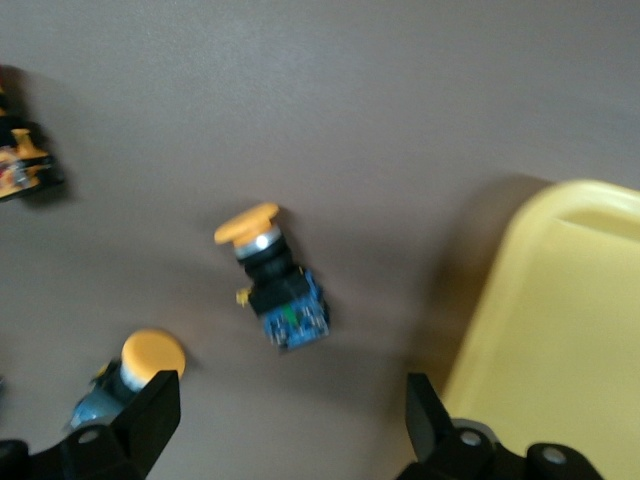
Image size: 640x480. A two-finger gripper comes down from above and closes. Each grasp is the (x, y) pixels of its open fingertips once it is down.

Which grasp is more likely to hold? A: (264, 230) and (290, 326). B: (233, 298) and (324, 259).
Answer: B

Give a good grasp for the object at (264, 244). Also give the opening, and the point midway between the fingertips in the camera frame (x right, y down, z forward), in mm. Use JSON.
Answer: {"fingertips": [[228, 295], [322, 250]], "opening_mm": 62, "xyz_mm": [-28, 19, 224]}

